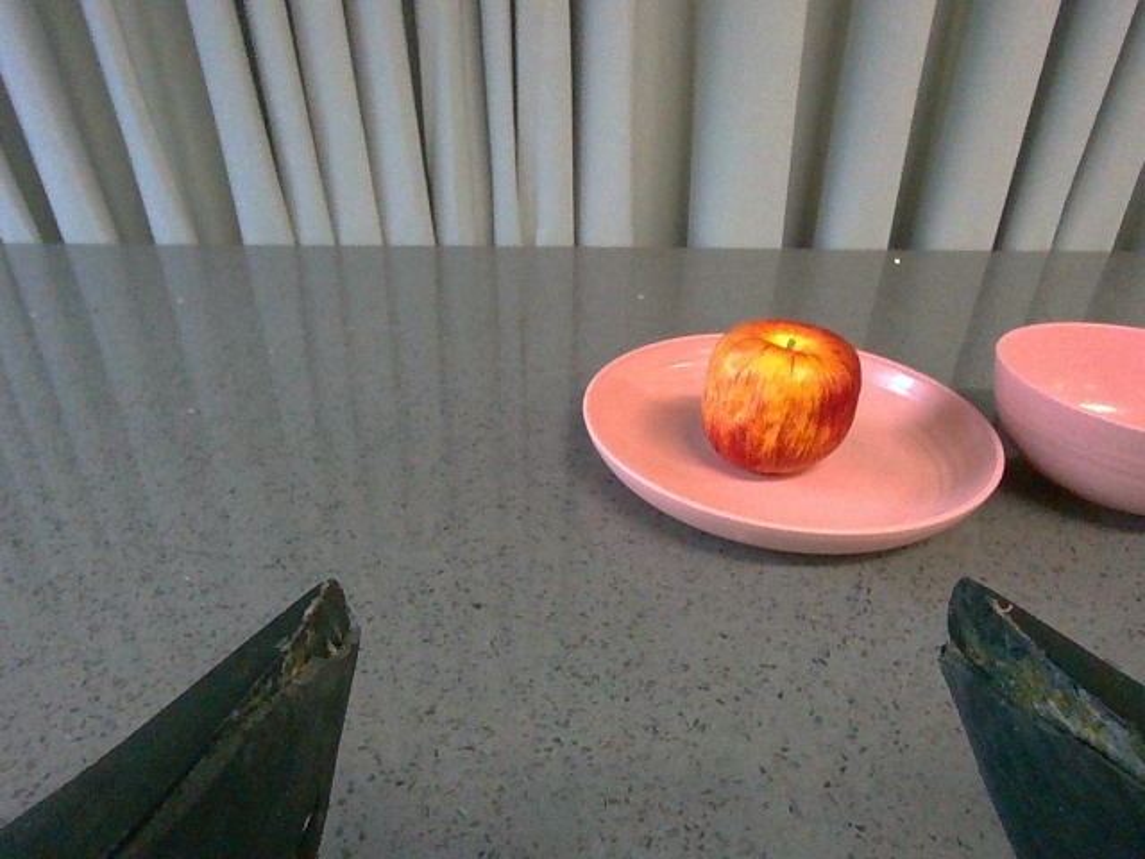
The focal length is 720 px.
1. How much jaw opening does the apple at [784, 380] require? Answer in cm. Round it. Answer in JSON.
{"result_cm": 7}
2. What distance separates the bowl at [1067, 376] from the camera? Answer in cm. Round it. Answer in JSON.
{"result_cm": 38}
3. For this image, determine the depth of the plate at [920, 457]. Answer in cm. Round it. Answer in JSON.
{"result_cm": 35}
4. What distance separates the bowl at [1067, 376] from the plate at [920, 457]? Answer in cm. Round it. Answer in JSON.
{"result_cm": 11}
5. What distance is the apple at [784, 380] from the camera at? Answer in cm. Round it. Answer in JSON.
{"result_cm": 30}
